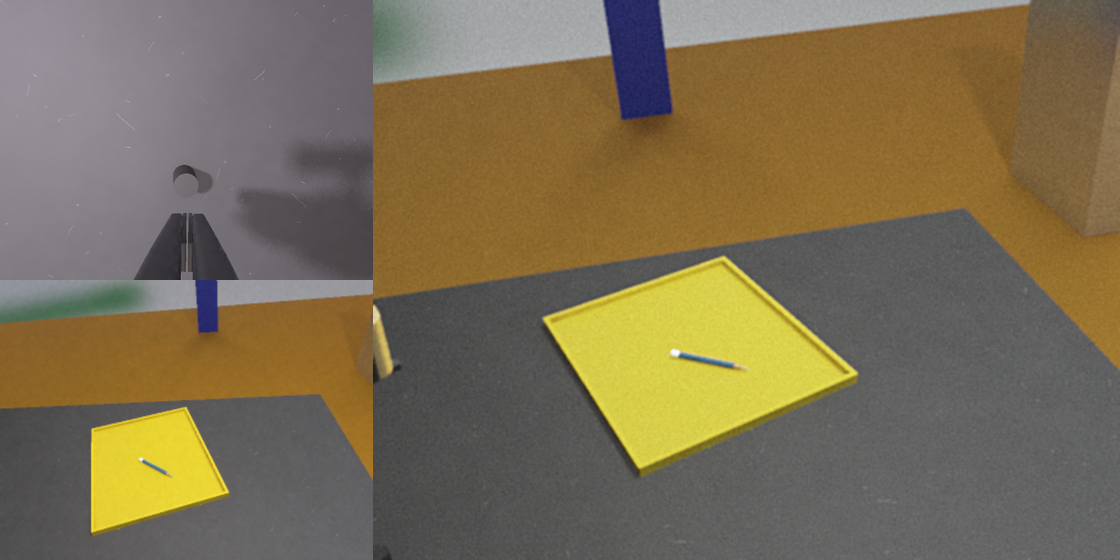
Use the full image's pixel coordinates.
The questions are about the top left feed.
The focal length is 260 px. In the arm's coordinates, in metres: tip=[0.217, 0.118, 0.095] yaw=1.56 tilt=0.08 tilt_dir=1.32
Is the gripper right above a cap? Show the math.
Cap: at (185, 181)
Where the gripper would land: (179, 178)
Error right in the image ≈ 0.004 m
Error up in the image ≈ -0.003 m
Image right, in the arm's axes = (cos(yaw), sin(yaw)) = (cos(1.56), sin(1.56)) = (0.011, 1.000)
Image up, in the arm's axes = (-sin(yaw), cos(yaw)) = (-1.000, 0.011)
Move = error right · image right + error up · image up = 0.004 · (0.011, 1.000) + (-0.003) · (-1.000, 0.011) = (0.003, 0.004) m
Target = tip + move = (0.217, 0.118) + (0.003, 0.004) = (0.220, 0.122) m
Distance to move = √(0.003² + 0.004²) = 0.005 m
Lined up (within 0.02 m)? 0.005 < 0.02, so yes
